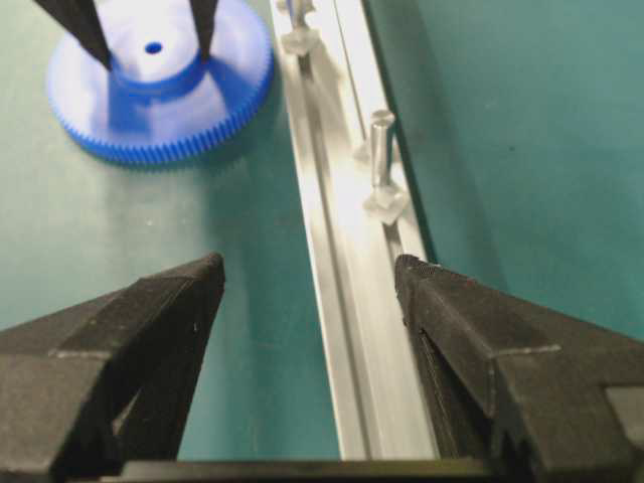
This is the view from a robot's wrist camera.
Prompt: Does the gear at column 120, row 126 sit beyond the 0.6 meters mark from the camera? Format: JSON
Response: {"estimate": false}

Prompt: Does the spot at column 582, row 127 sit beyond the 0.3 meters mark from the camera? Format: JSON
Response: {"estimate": true}

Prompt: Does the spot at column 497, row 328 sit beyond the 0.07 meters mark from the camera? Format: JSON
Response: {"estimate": true}

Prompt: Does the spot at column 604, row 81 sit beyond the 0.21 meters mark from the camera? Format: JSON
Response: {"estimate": true}

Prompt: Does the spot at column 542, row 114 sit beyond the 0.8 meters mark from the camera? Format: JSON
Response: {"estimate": false}

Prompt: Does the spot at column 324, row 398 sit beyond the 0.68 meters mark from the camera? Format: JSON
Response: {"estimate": false}

